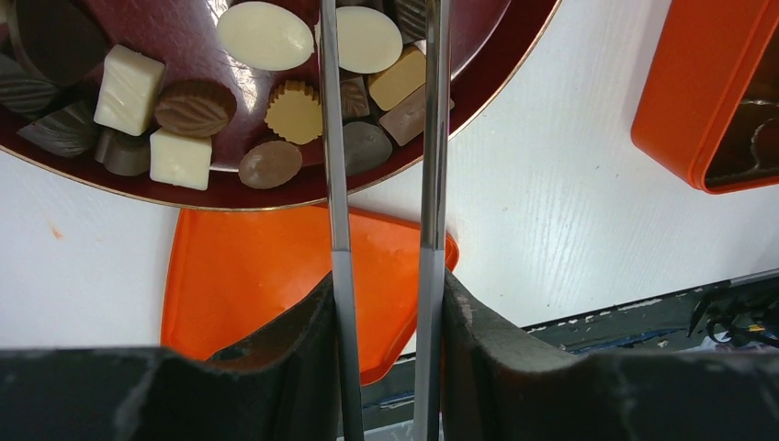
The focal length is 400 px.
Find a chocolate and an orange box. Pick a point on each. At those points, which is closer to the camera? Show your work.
Chocolate: at (196, 106), depth ~ 18.5 cm
Orange box: at (706, 117), depth ~ 20.6 cm
Depths: 18.5 < 20.6
Answer: chocolate
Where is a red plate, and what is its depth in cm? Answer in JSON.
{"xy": [166, 28], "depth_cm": 17.5}
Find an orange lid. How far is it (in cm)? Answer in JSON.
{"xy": [250, 257], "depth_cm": 26.3}
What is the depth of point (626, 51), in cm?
22.9
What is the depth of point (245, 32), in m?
0.168
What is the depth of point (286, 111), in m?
0.190
